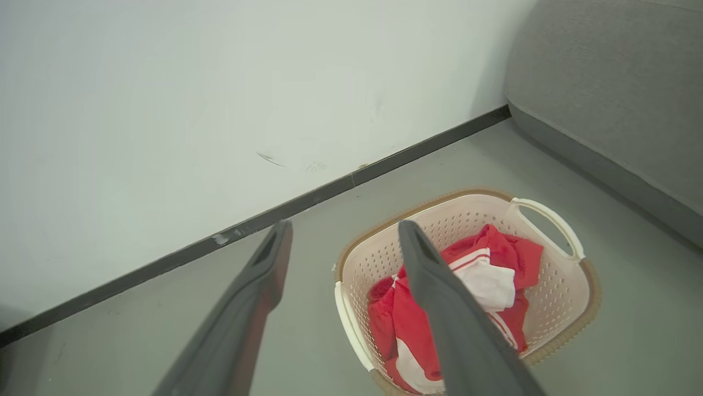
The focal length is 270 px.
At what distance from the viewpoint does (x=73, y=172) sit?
1.451 ft

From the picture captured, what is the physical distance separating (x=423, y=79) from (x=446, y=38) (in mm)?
86

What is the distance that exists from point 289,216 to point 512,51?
624 millimetres

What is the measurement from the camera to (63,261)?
54.2 centimetres

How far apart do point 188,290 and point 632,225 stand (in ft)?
2.979

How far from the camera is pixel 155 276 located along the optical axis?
64.5 cm

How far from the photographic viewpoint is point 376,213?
24.50 inches

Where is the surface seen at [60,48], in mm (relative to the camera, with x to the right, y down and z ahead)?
(-392, -195, 335)

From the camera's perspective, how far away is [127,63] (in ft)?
1.231

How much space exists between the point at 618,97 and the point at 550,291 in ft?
1.012

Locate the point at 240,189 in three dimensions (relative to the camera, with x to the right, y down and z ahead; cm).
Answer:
(-24.1, -0.5, 58.6)

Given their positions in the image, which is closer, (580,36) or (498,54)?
(580,36)

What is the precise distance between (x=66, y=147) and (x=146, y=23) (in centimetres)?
24.8

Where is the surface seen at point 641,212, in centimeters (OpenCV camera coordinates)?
(55.3, 3.8, 48.2)

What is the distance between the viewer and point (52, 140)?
0.400m

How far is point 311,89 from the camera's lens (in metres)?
0.497

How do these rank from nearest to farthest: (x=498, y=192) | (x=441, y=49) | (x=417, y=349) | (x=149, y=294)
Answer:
1. (x=417, y=349)
2. (x=498, y=192)
3. (x=441, y=49)
4. (x=149, y=294)

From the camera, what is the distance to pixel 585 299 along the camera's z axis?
11.44 inches

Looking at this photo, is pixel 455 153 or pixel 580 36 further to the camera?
pixel 455 153

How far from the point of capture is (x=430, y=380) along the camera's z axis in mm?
323

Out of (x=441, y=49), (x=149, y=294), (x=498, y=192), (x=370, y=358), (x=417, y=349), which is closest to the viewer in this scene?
(x=370, y=358)

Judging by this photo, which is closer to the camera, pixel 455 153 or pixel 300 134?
pixel 300 134

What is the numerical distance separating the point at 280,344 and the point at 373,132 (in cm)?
46.4
